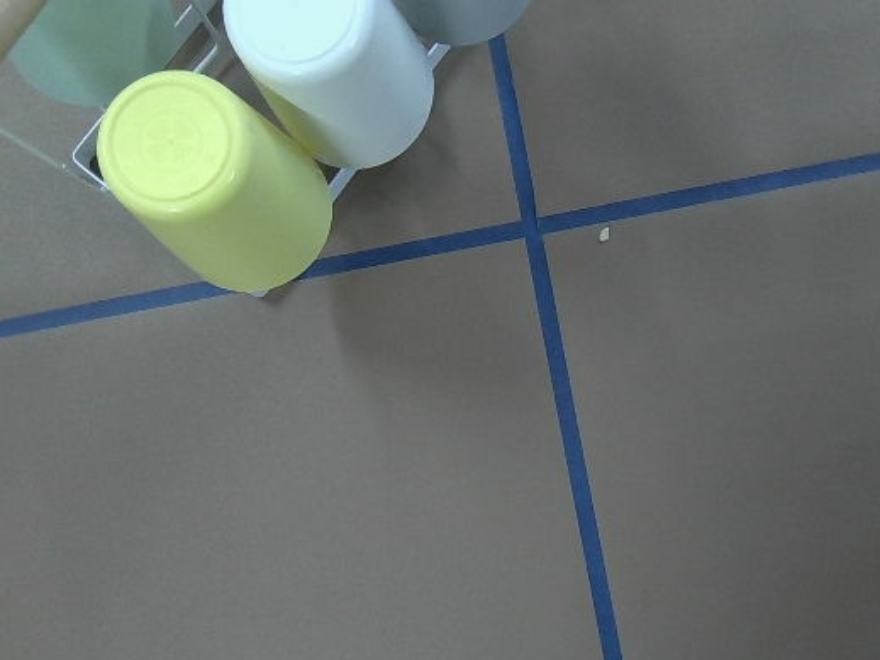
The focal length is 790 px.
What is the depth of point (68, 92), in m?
0.370
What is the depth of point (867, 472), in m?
0.425
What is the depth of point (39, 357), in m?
0.438
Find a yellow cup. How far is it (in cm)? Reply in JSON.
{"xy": [231, 195], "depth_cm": 28.7}
